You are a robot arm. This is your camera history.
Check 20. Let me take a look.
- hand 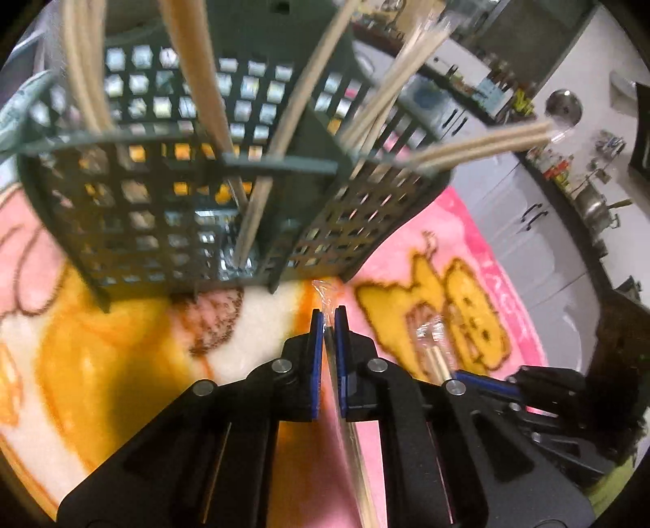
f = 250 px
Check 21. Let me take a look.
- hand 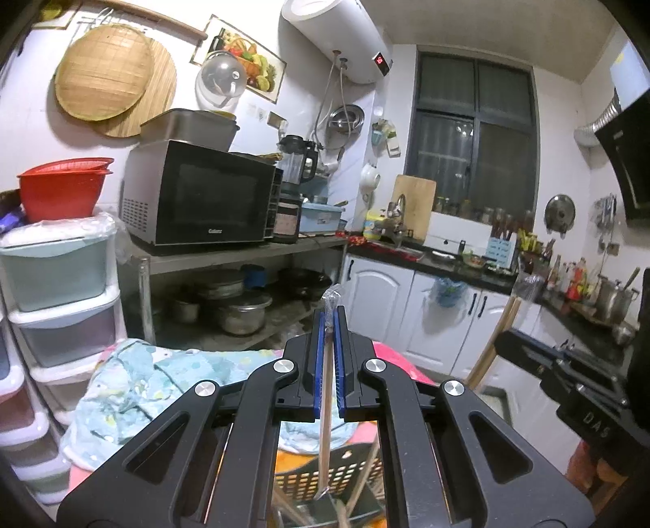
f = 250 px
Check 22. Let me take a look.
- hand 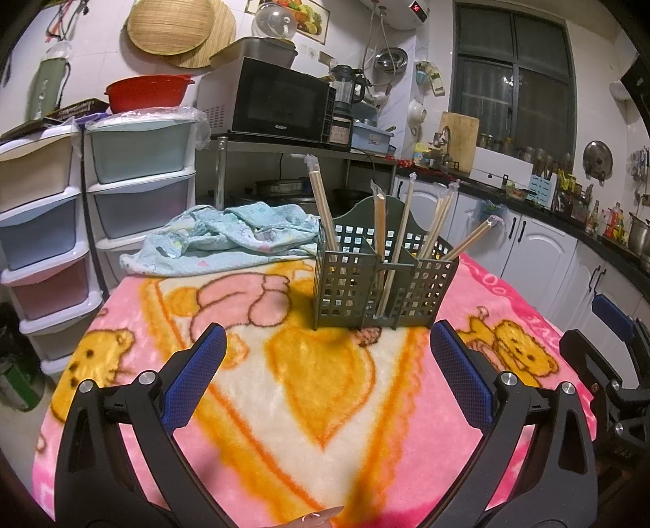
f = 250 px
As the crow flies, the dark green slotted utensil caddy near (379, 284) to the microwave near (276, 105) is 28.0 inches.
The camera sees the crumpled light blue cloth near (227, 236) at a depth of 17.6 inches.
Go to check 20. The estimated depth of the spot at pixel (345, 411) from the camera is 2.5 inches.
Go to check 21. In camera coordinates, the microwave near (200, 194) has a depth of 22.5 inches.
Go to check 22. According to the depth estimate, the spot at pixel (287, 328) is 11.7 inches from the camera.
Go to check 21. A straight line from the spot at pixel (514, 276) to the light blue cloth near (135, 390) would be 76.4 inches long.
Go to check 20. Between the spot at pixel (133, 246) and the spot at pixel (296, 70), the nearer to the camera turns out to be the spot at pixel (133, 246).
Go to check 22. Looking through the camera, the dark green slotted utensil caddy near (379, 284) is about 11.6 inches away.
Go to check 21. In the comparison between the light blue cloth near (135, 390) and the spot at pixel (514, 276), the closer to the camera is the light blue cloth near (135, 390).
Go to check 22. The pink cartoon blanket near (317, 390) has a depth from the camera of 8.7 inches.
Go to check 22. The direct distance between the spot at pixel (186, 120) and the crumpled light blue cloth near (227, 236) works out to 14.9 inches.
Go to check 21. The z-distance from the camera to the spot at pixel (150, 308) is 19.2 inches.
